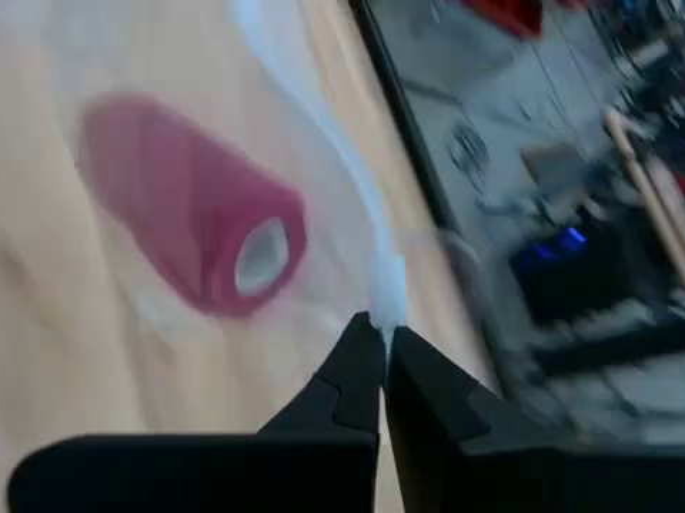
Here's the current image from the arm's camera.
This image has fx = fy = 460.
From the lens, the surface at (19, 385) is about 0.23 metres away.
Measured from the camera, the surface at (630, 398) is 2.81 metres away.
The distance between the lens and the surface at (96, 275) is 0.27 metres.
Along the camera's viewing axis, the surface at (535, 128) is 3.59 metres out.
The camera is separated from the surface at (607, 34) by 3.88 metres.
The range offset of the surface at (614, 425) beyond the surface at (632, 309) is 0.39 metres.
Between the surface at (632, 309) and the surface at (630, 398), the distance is 0.94 metres.
